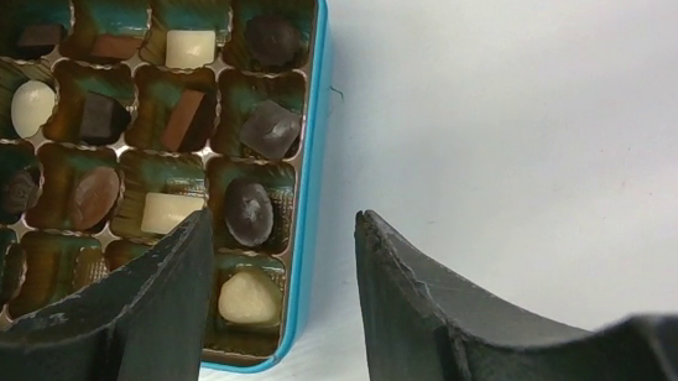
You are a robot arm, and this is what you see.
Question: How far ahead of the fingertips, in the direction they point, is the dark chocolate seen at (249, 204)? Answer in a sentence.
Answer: The remaining forward travel before the fingers are even with the dark chocolate seen at (249, 204) is 6.7 cm.

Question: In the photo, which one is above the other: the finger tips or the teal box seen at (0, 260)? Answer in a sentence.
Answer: In the photo, the finger tips are above the teal box seen at (0, 260).

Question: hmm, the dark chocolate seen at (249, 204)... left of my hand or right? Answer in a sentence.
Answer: To center on the dark chocolate seen at (249, 204), the arm must translate left.

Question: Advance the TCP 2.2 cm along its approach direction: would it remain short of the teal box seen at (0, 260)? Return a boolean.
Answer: true

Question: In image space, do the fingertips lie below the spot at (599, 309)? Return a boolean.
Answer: False.

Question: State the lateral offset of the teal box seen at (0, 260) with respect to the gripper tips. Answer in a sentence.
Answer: To line the gripper up with the teal box seen at (0, 260), it needs to move 13.8 cm to the left.

